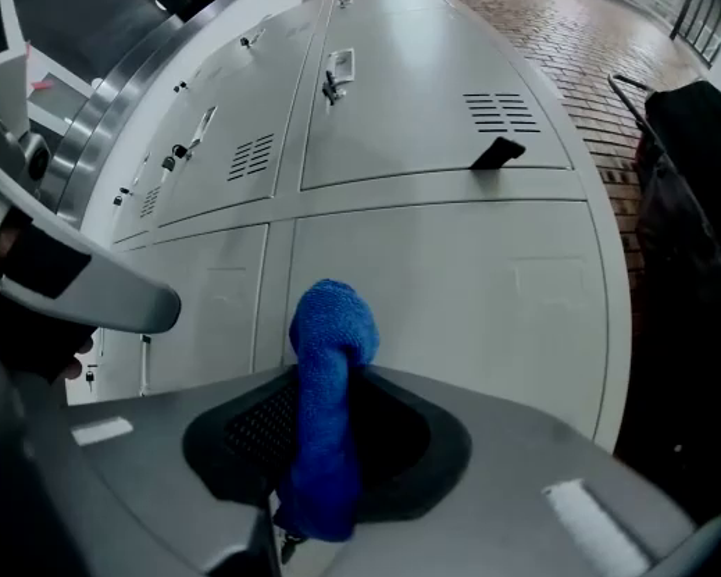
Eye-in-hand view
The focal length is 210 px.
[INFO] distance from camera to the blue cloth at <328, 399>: 8.2 centimetres
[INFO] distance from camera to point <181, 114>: 33.1 centimetres
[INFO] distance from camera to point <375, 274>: 15.9 centimetres
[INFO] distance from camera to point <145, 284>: 6.2 centimetres
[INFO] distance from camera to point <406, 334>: 14.9 centimetres
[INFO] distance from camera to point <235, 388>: 6.8 centimetres
